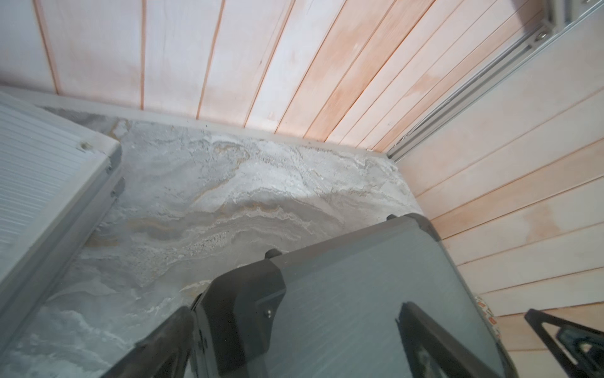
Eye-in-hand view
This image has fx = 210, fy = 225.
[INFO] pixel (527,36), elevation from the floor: 12.7in
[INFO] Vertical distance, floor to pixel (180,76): 1.4in
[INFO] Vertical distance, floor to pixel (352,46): 6.2in
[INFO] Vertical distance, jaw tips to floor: 5.6in
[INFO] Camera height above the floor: 9.2in
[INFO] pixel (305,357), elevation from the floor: 4.1in
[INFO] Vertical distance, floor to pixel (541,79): 11.7in
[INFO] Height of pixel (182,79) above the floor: 1.3in
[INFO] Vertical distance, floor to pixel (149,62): 1.7in
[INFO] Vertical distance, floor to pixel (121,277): 0.0in
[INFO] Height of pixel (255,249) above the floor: 0.0in
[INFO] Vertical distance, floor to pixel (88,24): 2.5in
